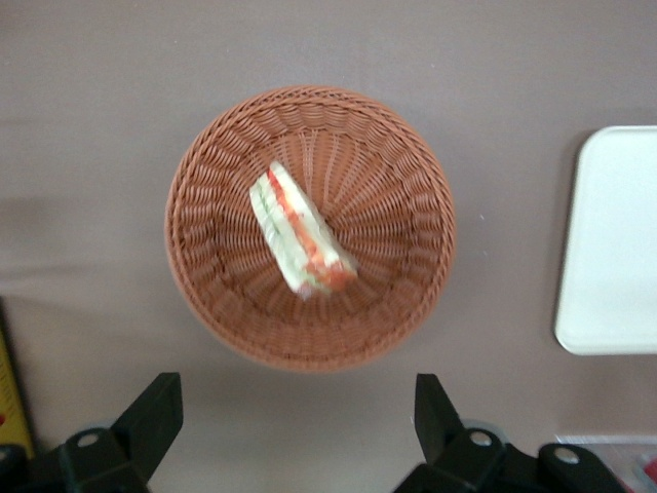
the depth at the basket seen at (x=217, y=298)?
Approx. 44.0 cm.
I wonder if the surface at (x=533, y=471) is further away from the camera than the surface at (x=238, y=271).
No.
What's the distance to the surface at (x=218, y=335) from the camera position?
Approx. 42.7 cm.
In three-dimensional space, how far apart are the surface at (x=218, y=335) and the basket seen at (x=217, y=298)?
Approx. 4.1 cm.
